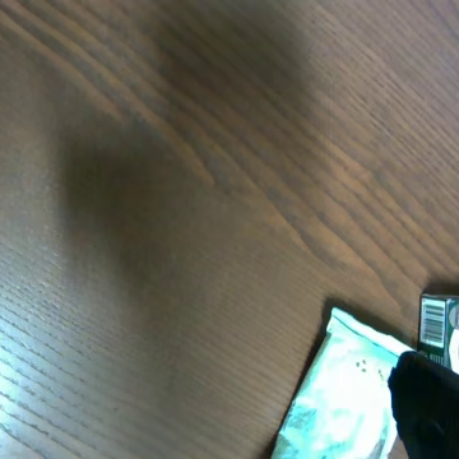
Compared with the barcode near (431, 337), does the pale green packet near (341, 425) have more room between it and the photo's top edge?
Yes
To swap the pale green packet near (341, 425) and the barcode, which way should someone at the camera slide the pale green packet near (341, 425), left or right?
Right
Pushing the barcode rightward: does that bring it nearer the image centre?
No
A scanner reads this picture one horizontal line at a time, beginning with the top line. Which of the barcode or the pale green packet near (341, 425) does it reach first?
The barcode
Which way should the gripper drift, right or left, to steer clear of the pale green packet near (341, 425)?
Left
